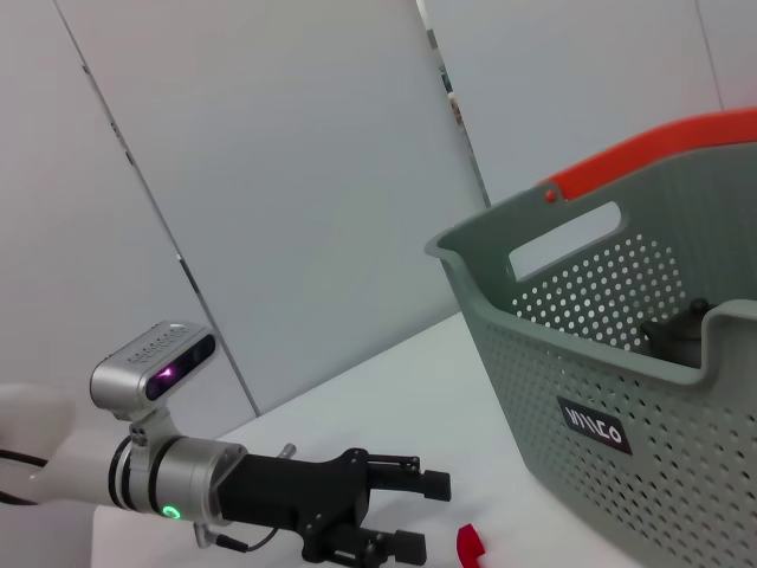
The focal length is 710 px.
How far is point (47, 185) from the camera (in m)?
0.775
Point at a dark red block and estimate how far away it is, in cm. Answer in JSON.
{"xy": [472, 546], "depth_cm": 48.1}
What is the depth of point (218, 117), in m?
0.823
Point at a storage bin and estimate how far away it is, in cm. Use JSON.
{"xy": [662, 392], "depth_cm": 31.7}
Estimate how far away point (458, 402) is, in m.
0.703
